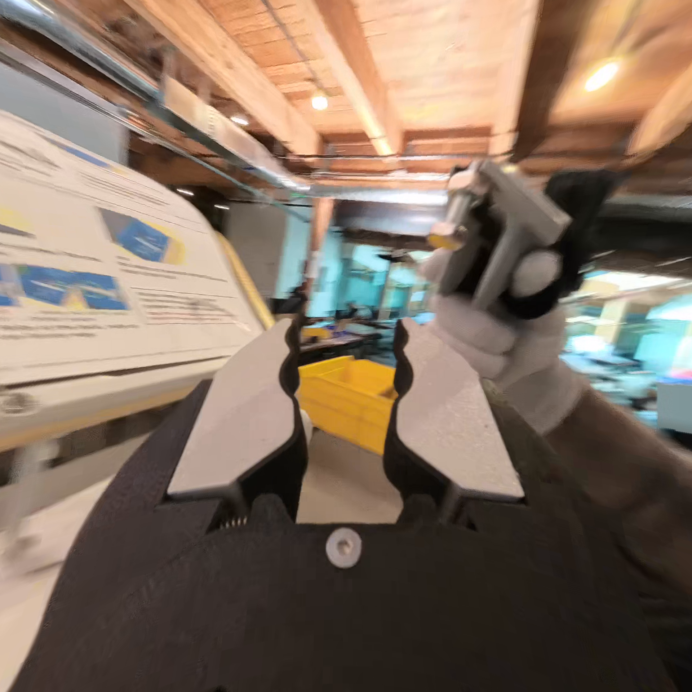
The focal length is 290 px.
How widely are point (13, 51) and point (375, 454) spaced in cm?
449.2

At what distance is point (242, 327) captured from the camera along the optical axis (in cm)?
34.0

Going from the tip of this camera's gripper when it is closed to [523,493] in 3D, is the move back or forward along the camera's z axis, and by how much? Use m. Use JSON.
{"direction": "back", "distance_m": 0.082}

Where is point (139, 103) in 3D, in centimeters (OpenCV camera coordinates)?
(-203.6, -239.1, 285.9)

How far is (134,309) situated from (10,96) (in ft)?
15.34

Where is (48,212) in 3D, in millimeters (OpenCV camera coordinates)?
(-237, -107, 231)

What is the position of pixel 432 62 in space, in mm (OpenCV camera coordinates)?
(770, -2516, 2580)

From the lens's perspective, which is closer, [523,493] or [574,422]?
[523,493]

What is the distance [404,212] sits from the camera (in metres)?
4.32

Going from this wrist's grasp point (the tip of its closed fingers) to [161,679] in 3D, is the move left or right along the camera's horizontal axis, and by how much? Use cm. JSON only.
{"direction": "left", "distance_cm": 2.4}

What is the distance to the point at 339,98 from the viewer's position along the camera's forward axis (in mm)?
3316

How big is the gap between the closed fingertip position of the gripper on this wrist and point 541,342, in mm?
147

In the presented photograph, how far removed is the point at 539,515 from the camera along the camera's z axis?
0.187 ft

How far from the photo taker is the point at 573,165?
3.30 meters

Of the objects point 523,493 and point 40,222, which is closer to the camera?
point 523,493

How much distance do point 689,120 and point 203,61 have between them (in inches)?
154.52

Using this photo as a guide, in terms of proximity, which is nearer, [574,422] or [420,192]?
[574,422]

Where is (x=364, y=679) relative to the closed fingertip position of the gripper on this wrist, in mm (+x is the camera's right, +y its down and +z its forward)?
(2, 53, -106)

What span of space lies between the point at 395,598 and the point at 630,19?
3.33 m

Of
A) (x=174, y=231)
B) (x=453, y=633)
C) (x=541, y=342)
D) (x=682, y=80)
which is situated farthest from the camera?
(x=682, y=80)

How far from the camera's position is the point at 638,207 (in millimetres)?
2901

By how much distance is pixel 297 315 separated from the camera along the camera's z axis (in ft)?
12.09

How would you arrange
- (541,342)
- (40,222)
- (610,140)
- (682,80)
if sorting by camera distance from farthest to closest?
(610,140) > (682,80) > (40,222) > (541,342)

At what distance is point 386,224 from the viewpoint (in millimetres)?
4446

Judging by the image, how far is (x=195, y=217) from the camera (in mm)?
388

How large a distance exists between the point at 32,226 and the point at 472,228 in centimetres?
31.3

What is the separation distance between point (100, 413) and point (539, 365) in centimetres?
30.1
